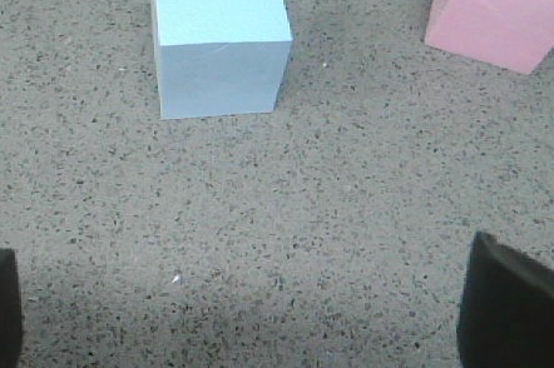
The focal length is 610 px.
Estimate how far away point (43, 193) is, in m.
0.292
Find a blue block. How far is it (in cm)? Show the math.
Pixel: (221, 25)
Edge pixels: (155, 34), (289, 28)
Apparent size = sqrt((289 - 155)**2 + (34 - 28)**2) = 134 px
Physical size ~ 6.0 cm
Distance from the camera = focal length * physical size / apparent size = 610 * 6.0 / 134 = 27.3 cm
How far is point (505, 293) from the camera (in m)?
0.087
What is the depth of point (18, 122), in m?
0.310
